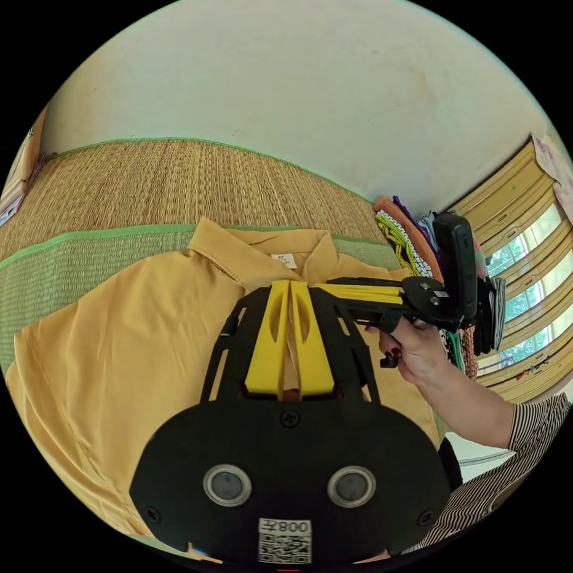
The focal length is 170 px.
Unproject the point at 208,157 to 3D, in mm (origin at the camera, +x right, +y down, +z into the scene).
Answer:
(-186, -306, 319)

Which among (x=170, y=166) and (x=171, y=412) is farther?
(x=170, y=166)

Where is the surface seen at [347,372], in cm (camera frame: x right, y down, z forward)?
(2.6, 3.6, 6.5)

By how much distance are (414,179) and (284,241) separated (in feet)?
3.059

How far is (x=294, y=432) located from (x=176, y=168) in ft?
1.407

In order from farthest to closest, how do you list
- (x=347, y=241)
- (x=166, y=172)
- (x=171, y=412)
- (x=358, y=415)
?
1. (x=347, y=241)
2. (x=166, y=172)
3. (x=171, y=412)
4. (x=358, y=415)

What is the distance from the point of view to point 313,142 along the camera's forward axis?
437mm

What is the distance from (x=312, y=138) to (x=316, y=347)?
60.0 cm

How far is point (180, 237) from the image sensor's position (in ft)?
0.735

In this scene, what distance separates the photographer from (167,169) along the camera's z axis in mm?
253

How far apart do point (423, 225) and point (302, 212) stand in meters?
0.967

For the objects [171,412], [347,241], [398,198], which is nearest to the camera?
[171,412]

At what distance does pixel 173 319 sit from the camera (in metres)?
0.172

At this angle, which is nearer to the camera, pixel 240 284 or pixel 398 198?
pixel 240 284

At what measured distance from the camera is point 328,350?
0.246ft

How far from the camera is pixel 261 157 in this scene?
42.1 cm

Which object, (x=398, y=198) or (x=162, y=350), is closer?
(x=162, y=350)

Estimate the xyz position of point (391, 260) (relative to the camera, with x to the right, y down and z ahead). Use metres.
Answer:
(0.401, -0.099, 0.589)

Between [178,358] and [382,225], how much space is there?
836 mm

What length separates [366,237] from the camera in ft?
1.861

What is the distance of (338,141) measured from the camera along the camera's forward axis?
0.443 m

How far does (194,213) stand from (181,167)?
0.462 ft

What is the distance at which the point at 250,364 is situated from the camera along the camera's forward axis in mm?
70
